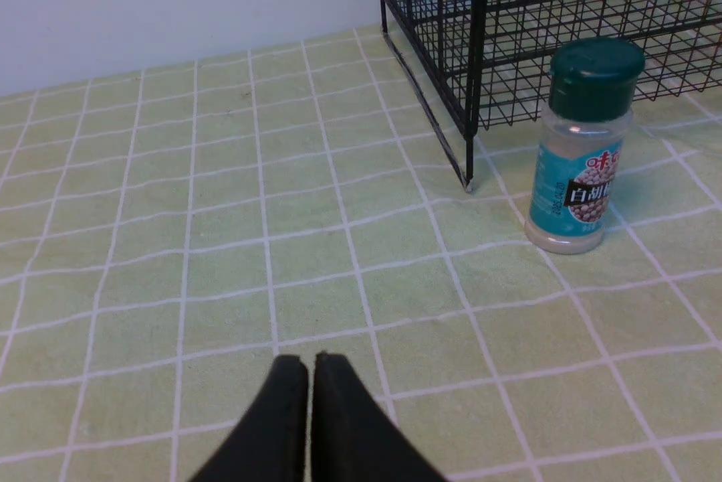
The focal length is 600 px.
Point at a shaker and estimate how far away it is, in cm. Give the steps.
Position in the image: (581, 146)
Edges: (555, 252), (603, 37)
Size in pixels = √((603 - 555)² + (252 - 37)²) = 220 px
Physical size ≈ 10.8 cm
Distance from the camera = focal length × physical size / size in pixels = 600 × 10.8 / 220 = 29.5 cm
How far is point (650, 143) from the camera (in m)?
0.381
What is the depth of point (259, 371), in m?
0.288
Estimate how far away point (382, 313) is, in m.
0.305
